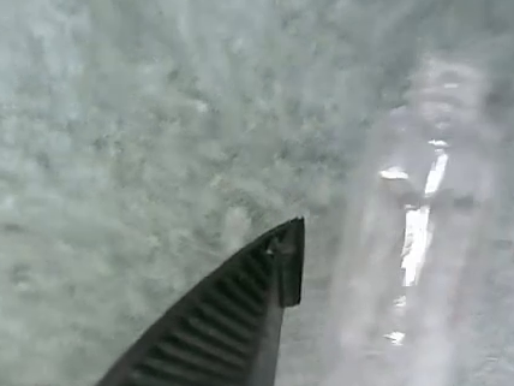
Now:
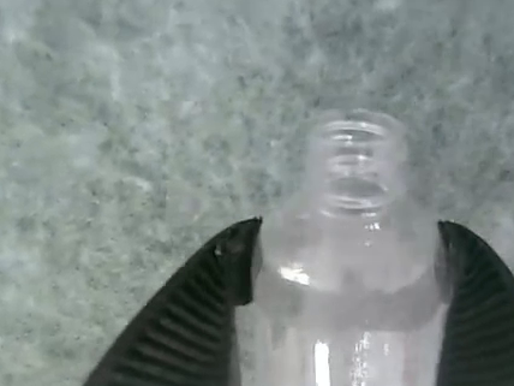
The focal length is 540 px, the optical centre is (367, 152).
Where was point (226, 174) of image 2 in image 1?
[269, 99]
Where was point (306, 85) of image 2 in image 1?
[334, 25]
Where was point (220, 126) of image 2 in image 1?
[266, 59]
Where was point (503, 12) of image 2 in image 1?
out of view
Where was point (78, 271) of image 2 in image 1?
[143, 185]
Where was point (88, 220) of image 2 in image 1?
[155, 140]
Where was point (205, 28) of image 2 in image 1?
out of view
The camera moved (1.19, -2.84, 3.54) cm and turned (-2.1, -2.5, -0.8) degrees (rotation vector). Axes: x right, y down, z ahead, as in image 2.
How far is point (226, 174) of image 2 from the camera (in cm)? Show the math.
Match in image 1: (269, 99)
Lens distortion: small
Without the rotation = (269, 99) rotated by (2.1, 2.5, 0.8) degrees = (294, 78)
Shift in y = 78 − 174 = -96 px
Pixels from centre = 78 − 152 = -74 px
Depth = (focal length × move down − pixels from centre × move ahead) ÷ shift = (540 × (-2.84) − (-74) × 3.54) ÷ (-96) = (-1533.6 − (-261.96)) ÷ (-96) = -1271.64 ÷ (-96) = 13.2 cm
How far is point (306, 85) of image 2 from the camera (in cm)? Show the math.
Match in image 1: (334, 25)
Lens distortion: small
Without the rotation = (334, 25) rotated by (2.1, 2.5, 0.8) degrees = (359, 4)
Shift in y = 4 − 85 = -81 px
Pixels from centre = 4 − 152 = -148 px
Depth = (focal length × move down − pixels from centre × move ahead) ÷ shift = (540 × (-2.84) − (-148) × 3.54) ÷ (-81) = (-1533.6 − (-523.92)) ÷ (-81) = -1009.68 ÷ (-81) = 12.5 cm
